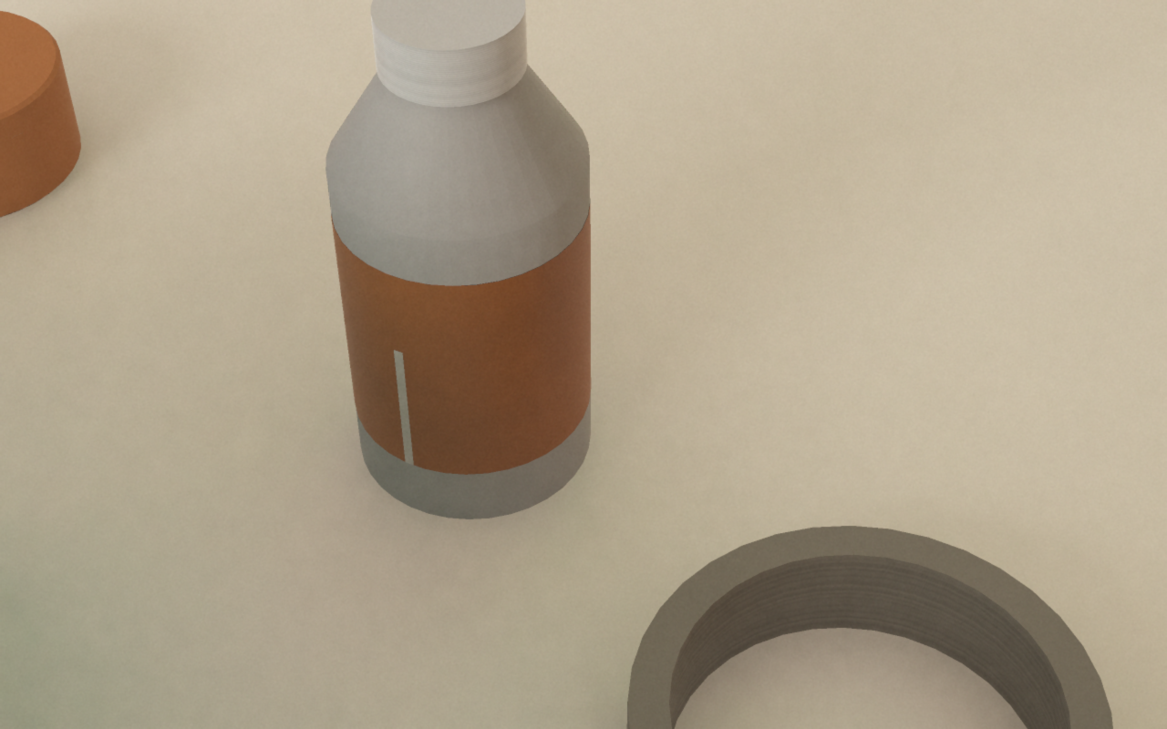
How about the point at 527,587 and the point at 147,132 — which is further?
the point at 147,132

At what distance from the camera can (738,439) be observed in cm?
43.7

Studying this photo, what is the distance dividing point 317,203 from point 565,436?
0.12 metres

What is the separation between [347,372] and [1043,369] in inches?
6.73

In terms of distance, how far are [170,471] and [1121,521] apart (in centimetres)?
21.8

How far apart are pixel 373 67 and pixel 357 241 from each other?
18.7 centimetres

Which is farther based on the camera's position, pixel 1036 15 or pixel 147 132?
pixel 1036 15

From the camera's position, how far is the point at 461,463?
0.41m

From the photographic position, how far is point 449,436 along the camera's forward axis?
0.40 m

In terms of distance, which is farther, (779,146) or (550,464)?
(779,146)

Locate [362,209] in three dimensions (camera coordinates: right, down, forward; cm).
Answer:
(-4.4, -3.1, 36.8)

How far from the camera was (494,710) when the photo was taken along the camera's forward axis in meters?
0.38

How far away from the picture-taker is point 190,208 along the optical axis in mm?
501

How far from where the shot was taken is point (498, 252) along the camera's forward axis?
0.37 metres

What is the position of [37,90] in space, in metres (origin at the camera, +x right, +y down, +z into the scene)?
(-0.144, -0.072, 0.488)

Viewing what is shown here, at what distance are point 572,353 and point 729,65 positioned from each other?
17.7 centimetres

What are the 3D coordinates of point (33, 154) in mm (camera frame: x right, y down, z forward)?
(-147, -56, 494)

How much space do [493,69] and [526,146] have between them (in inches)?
0.72

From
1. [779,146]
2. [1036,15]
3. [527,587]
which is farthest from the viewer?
[1036,15]

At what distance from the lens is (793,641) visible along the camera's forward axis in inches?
15.51

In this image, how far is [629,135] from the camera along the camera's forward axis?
52.4cm

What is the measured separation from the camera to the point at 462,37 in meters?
0.35

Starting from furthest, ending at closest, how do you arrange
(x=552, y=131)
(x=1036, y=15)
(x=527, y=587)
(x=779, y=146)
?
(x=1036, y=15), (x=779, y=146), (x=527, y=587), (x=552, y=131)
